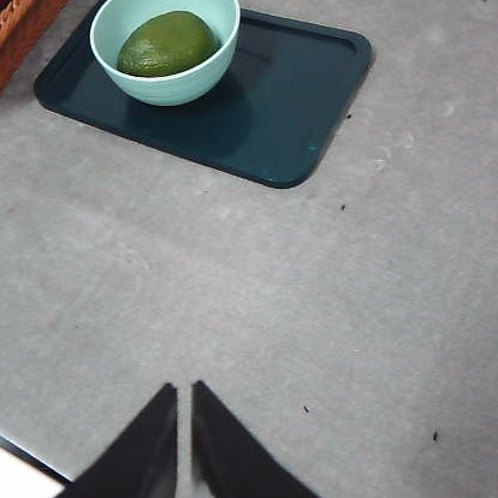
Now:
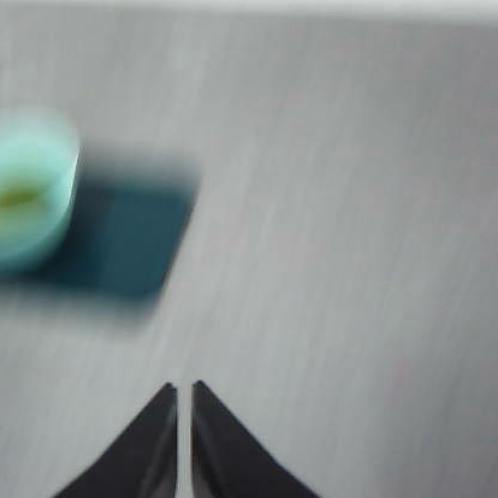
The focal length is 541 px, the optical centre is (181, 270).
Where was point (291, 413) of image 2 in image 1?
[448, 319]
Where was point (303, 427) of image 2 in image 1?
[460, 337]
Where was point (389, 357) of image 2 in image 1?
out of view
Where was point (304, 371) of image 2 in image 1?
[473, 277]
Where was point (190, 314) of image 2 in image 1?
[348, 195]
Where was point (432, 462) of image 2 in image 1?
out of view
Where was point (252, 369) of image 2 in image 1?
[410, 266]
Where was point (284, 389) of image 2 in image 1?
[445, 293]
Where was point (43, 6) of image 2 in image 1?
out of view
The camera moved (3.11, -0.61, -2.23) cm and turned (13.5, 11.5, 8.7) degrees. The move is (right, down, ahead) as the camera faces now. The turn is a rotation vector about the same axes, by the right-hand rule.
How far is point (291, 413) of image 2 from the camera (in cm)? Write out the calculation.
Same point in image 1: (448, 319)
Lens distortion: small
Corrected for the turn = (448, 319) rotated by (-13.5, -11.5, -8.7) degrees = (345, 411)
Shift in x = 345 − 291 = 54 px
Pixels from centre = 345 − 181 = 164 px
Depth = (focal length × move right − pixels from centre × move ahead) ÷ shift = (541 × 3.11 − 164 × (-2.23)) ÷ 54 = (1682.51 − (-365.72)) ÷ 54 = 2048.23 ÷ 54 = 37.9 cm
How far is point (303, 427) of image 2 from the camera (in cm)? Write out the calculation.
Same point in image 1: (460, 337)
Lens distortion: small
Corrected for the turn = (460, 337) rotated by (-13.5, -11.5, -8.7) degrees = (359, 427)
Shift in x = 359 − 303 = 56 px
Pixels from centre = 359 − 181 = 178 px
Depth = (focal length × move right − pixels from centre × move ahead) ÷ shift = (541 × 3.11 − 178 × (-2.23)) ÷ 56 = (1682.51 − (-396.94)) ÷ 56 = 2079.45 ÷ 56 = 37.1 cm
